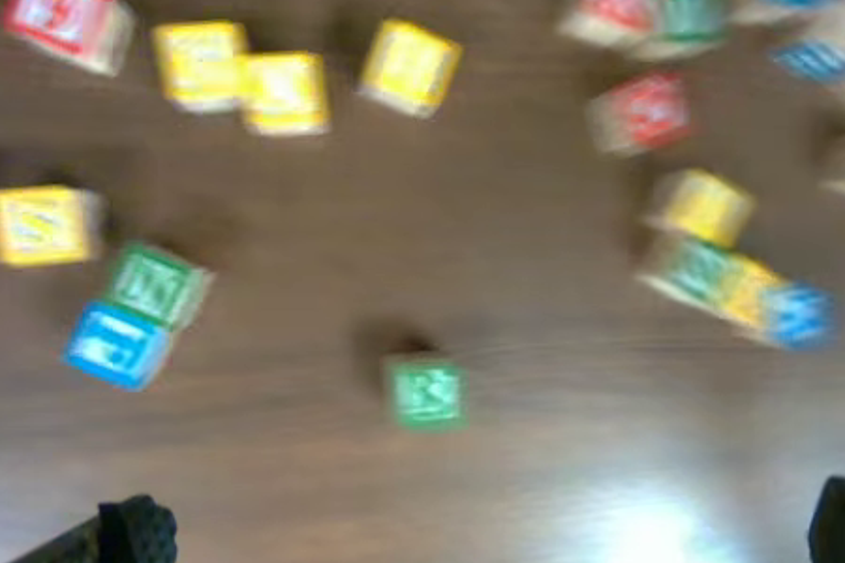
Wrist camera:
Is the yellow-faced cube near (412, 59) inside 400 millimetres of the manipulator's finger tips? (yes/no) Yes
What's the spacing between the jaw tips and the yellow cube near (282, 76)? 237 millimetres
If the end effector travels 80 millimetres straight along where it's pointed, does it stop short of the blue-faced cube near (121, 344)? (yes/no) Yes
How far away from the fingertips is the green-topped cube near (158, 284)? 227 millimetres
Work out how far left or right the blue-faced cube near (121, 344) is from the claw. Left 156 millimetres
